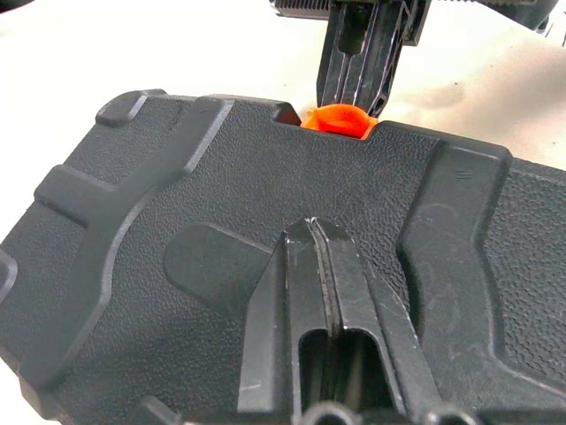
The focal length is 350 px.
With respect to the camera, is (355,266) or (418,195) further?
(418,195)

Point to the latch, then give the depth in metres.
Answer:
(336,119), 0.144 metres

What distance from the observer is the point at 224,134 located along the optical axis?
0.162 m

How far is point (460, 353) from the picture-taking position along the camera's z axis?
3.83 inches

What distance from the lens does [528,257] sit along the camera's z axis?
10.5 cm

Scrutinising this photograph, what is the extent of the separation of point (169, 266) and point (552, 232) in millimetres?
133

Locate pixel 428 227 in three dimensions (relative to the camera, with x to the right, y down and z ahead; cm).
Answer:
(4.8, 0.5, 11.5)

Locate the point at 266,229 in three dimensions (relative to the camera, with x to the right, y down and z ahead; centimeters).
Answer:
(-0.6, 0.6, 13.1)

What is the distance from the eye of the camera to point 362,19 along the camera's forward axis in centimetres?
13.7

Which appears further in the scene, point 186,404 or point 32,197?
point 32,197

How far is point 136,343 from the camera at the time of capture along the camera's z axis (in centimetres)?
12.9

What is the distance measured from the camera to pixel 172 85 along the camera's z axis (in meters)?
0.220

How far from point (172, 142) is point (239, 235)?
0.230ft

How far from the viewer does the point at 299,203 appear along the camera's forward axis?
132 millimetres

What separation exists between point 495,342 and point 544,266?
27mm

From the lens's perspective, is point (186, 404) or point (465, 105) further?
point (465, 105)

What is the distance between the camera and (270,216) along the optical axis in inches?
5.25

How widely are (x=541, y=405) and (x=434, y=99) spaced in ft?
0.419
